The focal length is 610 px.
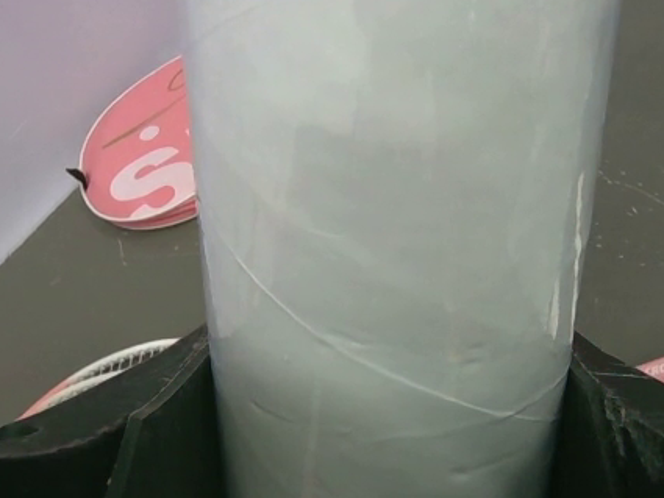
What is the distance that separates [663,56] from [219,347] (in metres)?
0.478

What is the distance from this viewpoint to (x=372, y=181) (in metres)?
0.067

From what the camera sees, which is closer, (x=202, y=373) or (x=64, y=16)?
(x=202, y=373)

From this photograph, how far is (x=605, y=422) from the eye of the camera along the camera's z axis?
8.4 cm

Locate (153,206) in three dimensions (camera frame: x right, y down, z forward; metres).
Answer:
(-0.158, -0.038, 0.556)

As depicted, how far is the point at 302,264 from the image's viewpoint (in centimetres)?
7.3

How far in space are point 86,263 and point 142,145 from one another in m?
0.127

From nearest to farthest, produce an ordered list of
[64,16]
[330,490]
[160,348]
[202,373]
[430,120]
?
[430,120] < [330,490] < [202,373] < [160,348] < [64,16]

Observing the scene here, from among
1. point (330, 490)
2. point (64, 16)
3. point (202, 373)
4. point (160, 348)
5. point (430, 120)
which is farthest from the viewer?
point (64, 16)

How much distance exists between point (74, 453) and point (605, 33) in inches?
2.98

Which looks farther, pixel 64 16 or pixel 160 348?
pixel 64 16

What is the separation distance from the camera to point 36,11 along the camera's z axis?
620 mm

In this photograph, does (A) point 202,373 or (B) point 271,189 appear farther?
(A) point 202,373

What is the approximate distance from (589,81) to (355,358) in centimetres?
4.4

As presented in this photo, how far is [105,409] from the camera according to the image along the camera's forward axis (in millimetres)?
87

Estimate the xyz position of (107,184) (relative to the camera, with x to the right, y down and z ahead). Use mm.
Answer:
(-214, -62, 600)

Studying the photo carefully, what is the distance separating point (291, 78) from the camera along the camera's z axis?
0.066 m

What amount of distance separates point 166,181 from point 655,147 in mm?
409

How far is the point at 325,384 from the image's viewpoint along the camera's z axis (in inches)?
3.08

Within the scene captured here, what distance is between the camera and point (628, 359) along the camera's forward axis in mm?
335

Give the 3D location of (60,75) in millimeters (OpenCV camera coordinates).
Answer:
(-284, -182, 657)

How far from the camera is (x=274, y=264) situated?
74 millimetres

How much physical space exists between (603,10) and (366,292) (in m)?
0.043
